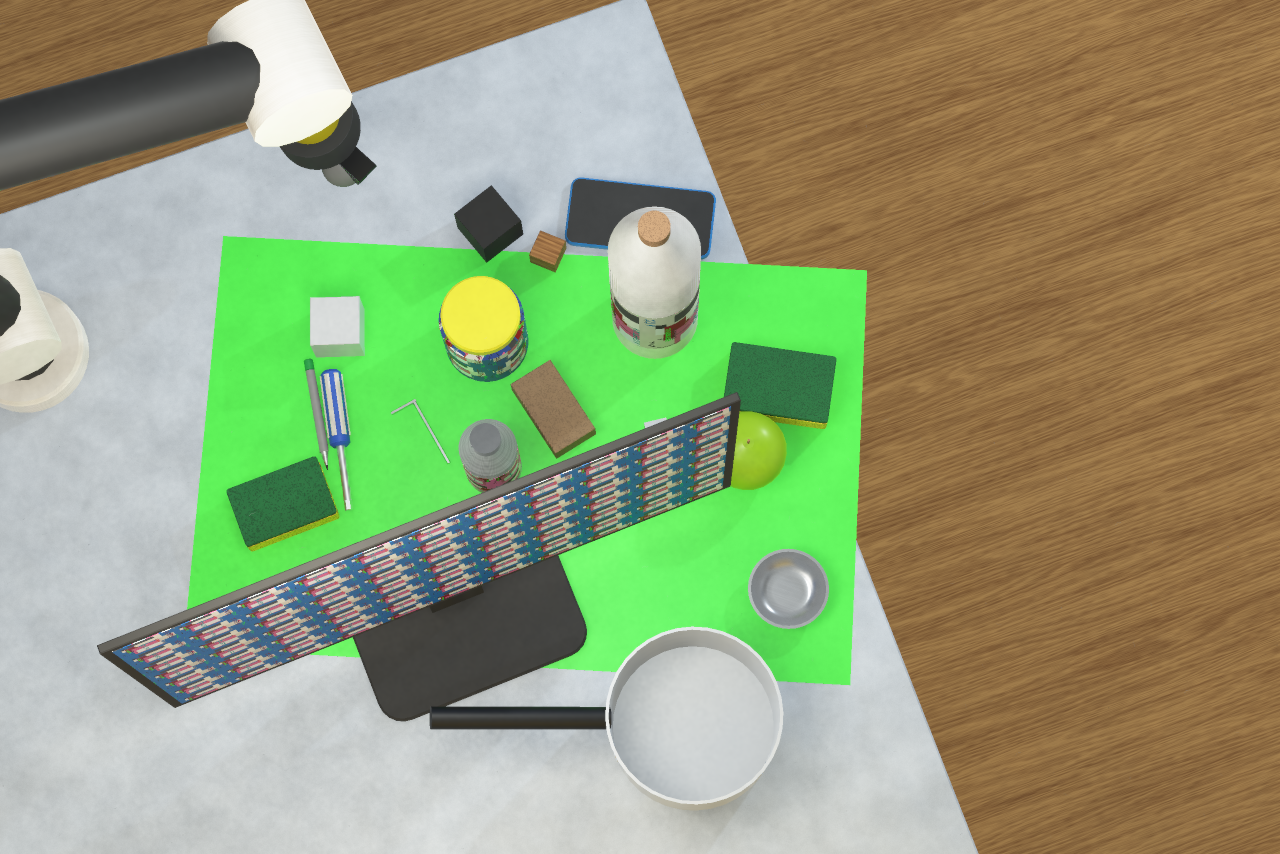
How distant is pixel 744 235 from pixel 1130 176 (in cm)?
53.1

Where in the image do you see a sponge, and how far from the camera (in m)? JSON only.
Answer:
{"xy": [282, 503], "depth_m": 2.696}

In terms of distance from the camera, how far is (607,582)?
270.8 cm

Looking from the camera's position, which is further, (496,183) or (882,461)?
(882,461)

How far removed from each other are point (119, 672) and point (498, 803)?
1.313 ft

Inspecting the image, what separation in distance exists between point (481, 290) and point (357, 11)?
3.883 ft

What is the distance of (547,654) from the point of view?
2681mm

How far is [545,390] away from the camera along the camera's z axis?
272.5 cm

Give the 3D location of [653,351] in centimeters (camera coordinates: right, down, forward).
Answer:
(1.4, -7.6, 273.1)

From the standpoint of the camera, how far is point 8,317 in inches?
100.90

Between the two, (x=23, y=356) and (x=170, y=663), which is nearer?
(x=170, y=663)

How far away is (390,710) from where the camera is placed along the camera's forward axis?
267.0cm

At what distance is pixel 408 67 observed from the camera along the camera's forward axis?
371.5cm

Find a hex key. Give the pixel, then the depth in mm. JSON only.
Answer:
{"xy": [426, 424], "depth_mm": 2742}

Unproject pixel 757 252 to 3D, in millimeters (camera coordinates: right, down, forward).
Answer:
(159, -235, 3651)

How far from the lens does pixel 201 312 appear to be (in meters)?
2.775

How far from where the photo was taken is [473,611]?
2.692 m

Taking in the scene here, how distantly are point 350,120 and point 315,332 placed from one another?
284 millimetres

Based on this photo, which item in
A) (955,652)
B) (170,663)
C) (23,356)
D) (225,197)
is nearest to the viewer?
(170,663)
